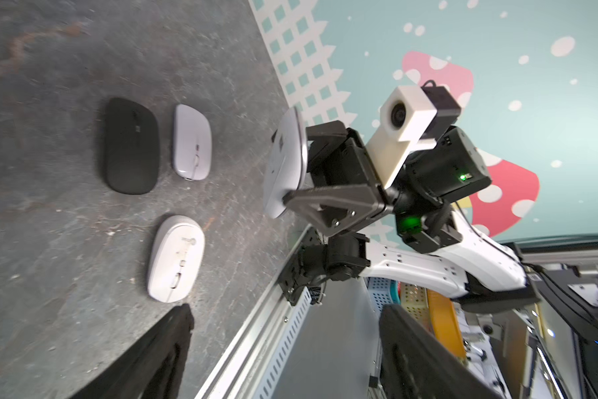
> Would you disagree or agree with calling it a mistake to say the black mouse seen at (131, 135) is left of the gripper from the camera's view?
disagree
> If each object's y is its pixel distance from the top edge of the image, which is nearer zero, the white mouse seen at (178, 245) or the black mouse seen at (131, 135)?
the black mouse
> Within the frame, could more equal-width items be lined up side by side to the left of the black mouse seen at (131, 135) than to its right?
no
